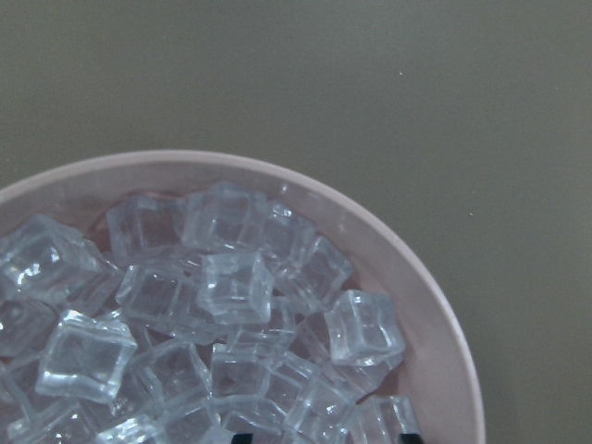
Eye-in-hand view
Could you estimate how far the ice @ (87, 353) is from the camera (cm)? 14.6 cm.
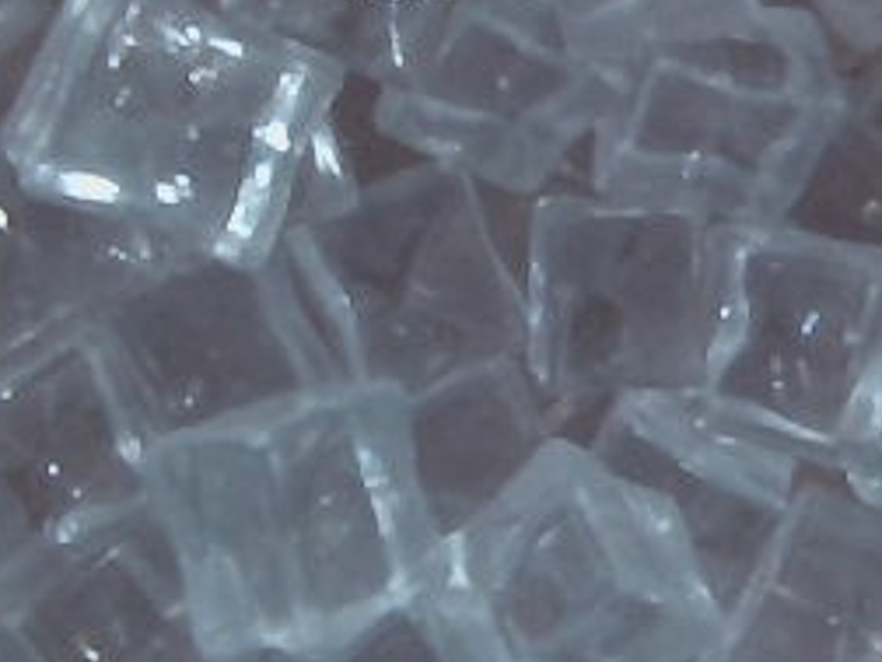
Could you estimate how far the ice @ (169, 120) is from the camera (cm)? 16.7 cm.
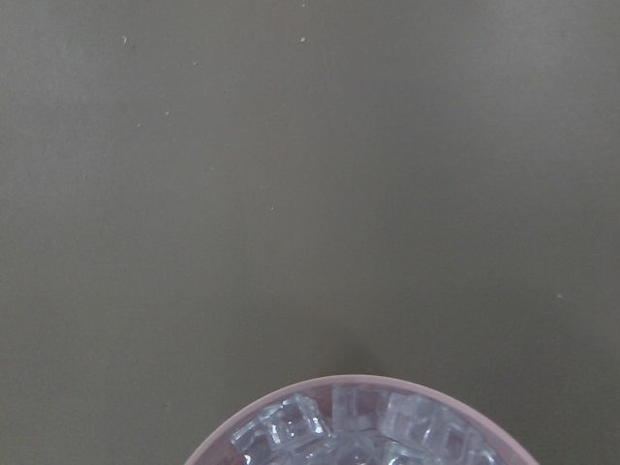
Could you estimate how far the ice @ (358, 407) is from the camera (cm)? 23.0 cm.
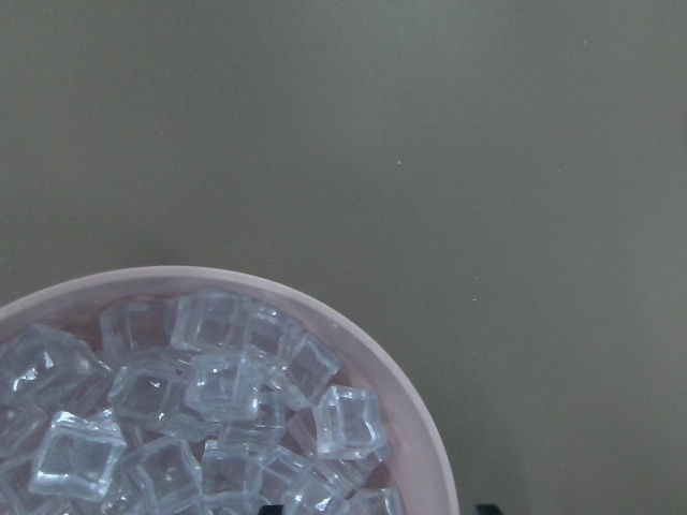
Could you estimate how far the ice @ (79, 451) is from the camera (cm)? 17.6 cm.
